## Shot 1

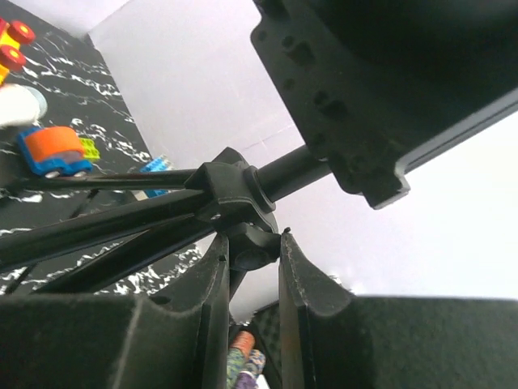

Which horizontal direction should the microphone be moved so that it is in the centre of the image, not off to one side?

right

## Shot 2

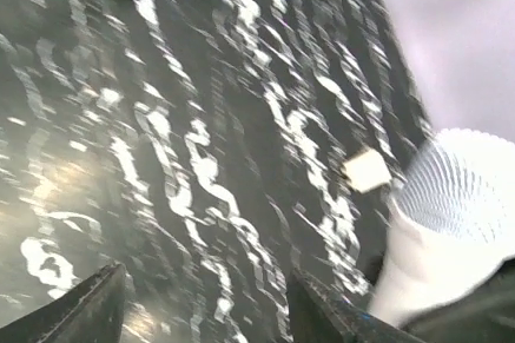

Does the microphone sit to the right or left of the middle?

right

